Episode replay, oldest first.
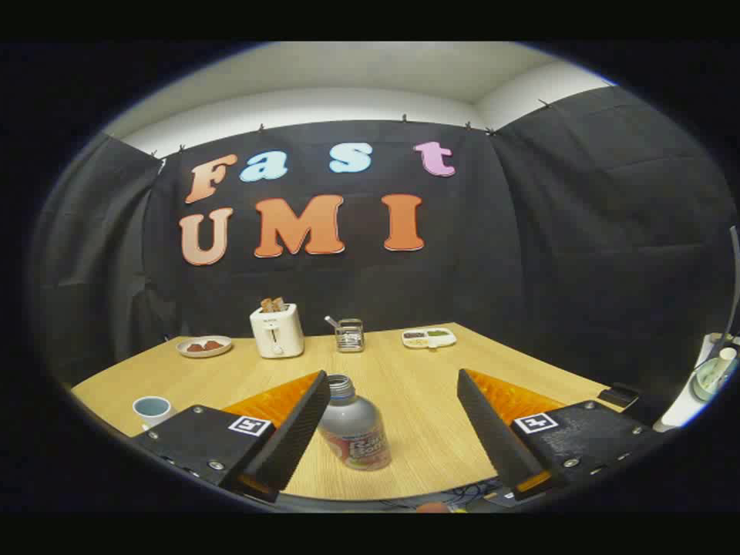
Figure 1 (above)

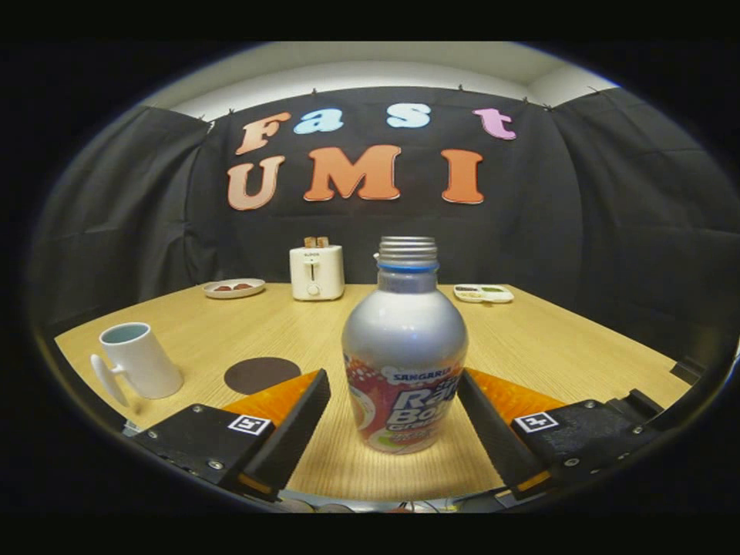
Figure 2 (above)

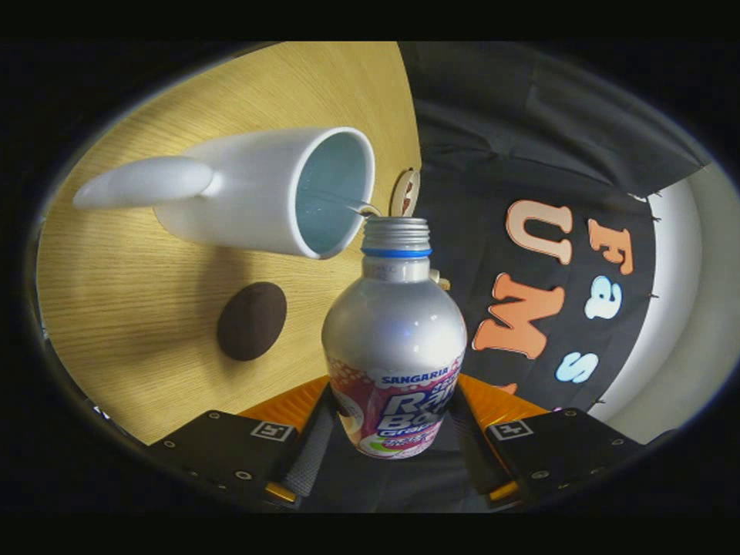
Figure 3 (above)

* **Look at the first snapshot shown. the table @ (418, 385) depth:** 48.0 centimeters.
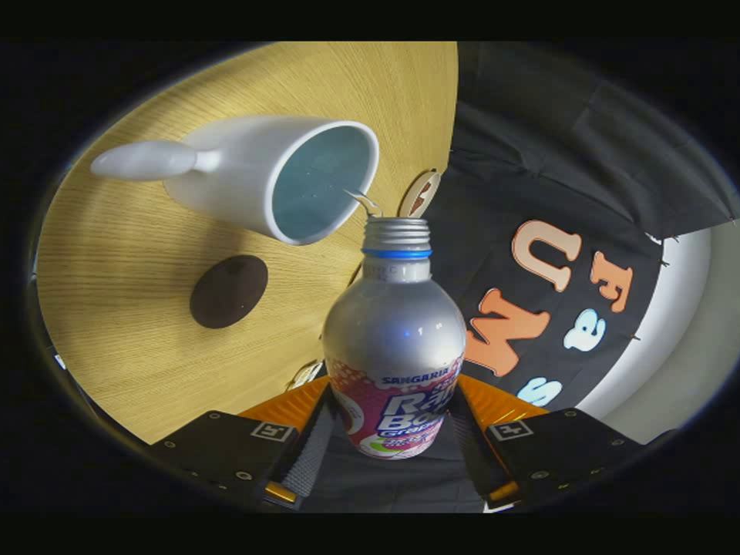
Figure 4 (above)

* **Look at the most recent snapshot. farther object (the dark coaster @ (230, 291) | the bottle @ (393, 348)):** The dark coaster.
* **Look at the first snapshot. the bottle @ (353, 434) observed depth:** 20.2 centimeters.
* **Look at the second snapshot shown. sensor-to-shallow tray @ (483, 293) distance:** 65.4 centimeters.
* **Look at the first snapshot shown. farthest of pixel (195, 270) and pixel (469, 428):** Pixel (195, 270).
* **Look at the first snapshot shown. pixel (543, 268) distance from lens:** 85.5 centimeters.
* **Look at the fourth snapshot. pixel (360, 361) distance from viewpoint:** 9.4 centimeters.
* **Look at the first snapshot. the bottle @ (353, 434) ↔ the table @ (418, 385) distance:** 31.4 centimeters.
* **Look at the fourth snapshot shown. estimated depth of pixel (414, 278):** 10.1 centimeters.
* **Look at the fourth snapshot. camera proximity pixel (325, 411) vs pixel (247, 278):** Pixel (325, 411).
